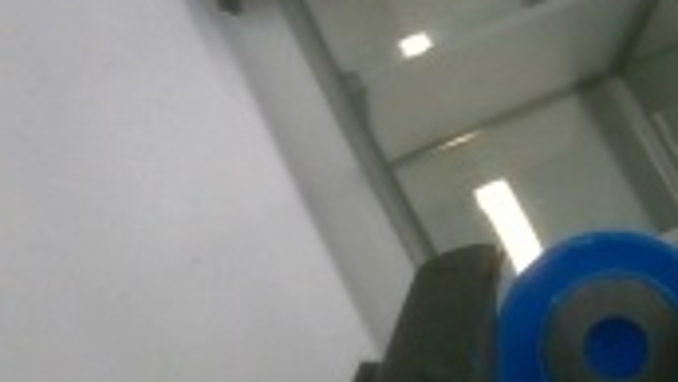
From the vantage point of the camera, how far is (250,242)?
187 millimetres

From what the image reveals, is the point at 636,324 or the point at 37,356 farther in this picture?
the point at 37,356

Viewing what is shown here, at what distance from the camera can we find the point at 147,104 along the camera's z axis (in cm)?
19.9

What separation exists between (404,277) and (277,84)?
52 millimetres

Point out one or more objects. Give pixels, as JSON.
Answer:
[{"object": "small blue ring", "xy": [612, 348]}]

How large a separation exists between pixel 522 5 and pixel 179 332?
0.11 m

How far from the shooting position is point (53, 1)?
209 mm

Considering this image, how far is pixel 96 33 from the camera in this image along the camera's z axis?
0.21 m

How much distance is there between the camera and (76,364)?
18.0cm

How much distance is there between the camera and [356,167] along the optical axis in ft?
0.63

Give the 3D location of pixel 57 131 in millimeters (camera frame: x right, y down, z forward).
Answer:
(-57, -12, 198)

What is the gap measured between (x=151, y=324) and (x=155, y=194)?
0.03m

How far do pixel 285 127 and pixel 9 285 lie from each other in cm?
6.3

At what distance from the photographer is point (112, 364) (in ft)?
0.59

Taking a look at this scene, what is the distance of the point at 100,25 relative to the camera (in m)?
0.21

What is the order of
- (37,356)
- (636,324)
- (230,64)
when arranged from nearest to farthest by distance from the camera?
(636,324), (37,356), (230,64)

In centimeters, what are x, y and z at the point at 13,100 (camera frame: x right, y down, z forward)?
(-6.6, -1.8, 20.1)

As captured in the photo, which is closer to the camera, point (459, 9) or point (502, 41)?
point (502, 41)
